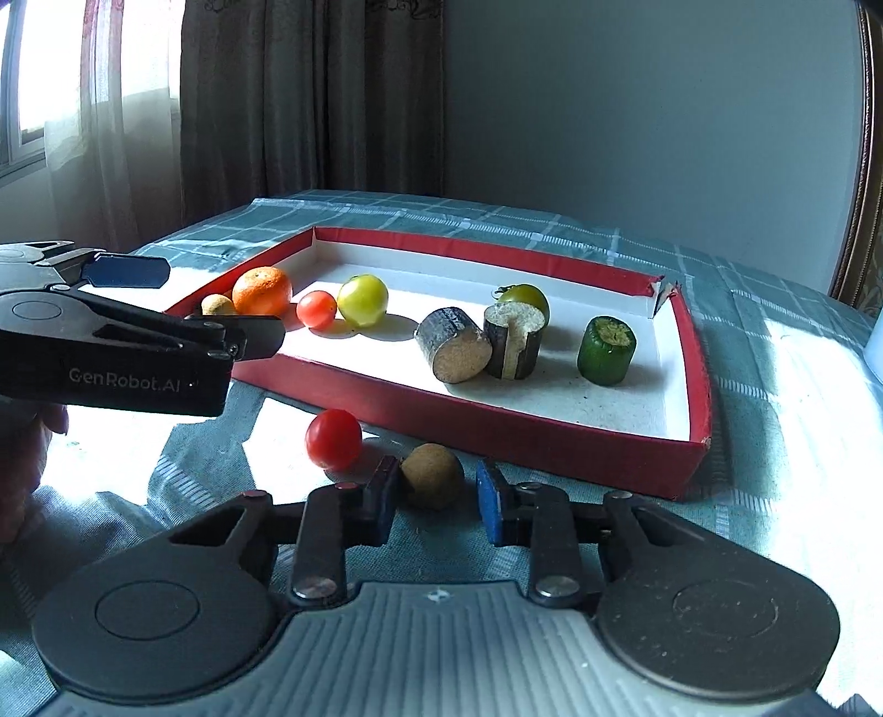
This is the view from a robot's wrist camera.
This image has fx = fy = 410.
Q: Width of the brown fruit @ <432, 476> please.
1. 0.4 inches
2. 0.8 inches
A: 2
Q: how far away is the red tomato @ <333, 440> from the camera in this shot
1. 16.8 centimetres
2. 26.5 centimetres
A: 1
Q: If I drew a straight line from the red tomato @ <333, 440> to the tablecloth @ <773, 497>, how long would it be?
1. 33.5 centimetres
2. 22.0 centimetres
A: 2
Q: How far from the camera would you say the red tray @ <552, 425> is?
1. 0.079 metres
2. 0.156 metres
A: 2
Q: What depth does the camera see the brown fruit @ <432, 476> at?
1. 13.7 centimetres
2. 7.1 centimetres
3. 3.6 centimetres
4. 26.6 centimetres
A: 1
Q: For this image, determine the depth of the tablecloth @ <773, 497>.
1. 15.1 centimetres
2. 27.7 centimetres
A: 1
